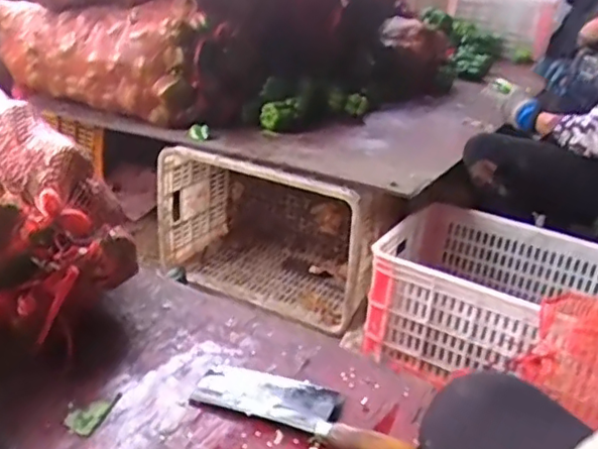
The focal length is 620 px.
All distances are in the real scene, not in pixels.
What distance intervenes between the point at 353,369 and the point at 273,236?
0.964 metres

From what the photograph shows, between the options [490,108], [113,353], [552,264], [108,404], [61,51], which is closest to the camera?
[108,404]

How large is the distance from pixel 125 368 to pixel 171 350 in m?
0.059

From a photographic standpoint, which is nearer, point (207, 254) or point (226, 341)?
point (226, 341)

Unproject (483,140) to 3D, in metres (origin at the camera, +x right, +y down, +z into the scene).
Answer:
(0.424, -0.193, 1.436)

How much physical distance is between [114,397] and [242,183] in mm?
1045

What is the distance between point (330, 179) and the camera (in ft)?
4.273

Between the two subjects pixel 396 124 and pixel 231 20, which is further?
pixel 396 124

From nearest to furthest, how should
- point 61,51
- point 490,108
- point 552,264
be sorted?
point 552,264 → point 61,51 → point 490,108

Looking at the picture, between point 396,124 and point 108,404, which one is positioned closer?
point 108,404

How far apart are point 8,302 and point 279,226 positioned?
105.7 centimetres

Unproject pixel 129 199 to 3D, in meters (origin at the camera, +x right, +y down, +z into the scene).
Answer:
(-0.530, -0.079, 1.916)

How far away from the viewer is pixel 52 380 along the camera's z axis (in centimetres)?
64.9

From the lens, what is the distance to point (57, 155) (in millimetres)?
750

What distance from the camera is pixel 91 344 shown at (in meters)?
0.699

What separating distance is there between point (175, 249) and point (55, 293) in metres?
0.915

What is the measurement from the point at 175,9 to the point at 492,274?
1.018m

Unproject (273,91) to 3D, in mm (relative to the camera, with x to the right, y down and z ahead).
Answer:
(-67, -351, 1622)

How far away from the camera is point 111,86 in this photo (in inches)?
59.97

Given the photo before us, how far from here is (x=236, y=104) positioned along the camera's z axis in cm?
160.4

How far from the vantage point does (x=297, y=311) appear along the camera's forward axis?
4.721 feet

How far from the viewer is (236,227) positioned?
67.12 inches

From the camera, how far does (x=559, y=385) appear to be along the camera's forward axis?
40.42 inches
